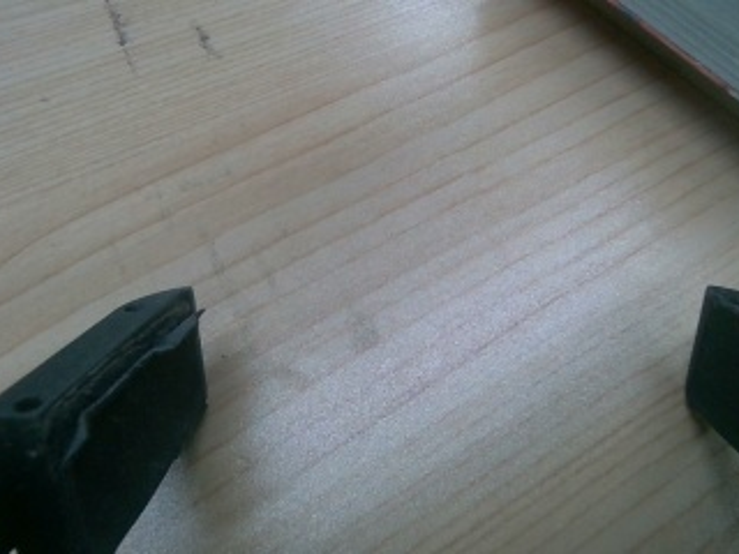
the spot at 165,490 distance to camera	0.093 metres
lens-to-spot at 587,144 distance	0.123 metres
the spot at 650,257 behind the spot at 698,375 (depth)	0.028 metres
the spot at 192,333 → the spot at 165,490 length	0.034 metres
